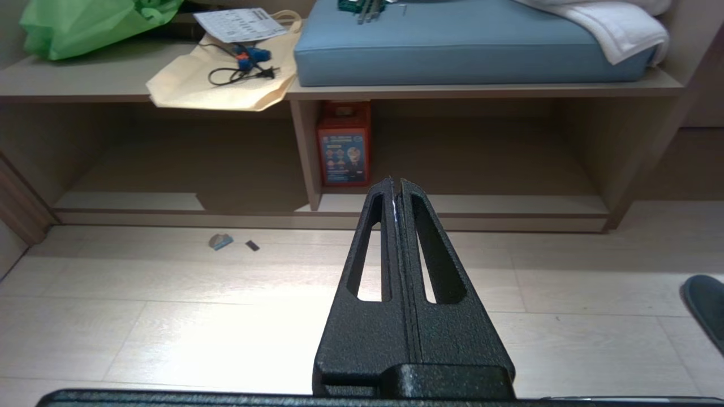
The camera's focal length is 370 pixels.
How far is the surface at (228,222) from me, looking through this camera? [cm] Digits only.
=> 105.6
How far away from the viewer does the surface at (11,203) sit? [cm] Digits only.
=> 97.5
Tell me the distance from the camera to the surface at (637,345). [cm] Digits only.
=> 78.1
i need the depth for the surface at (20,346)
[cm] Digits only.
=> 82.9
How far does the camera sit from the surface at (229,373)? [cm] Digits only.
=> 77.0
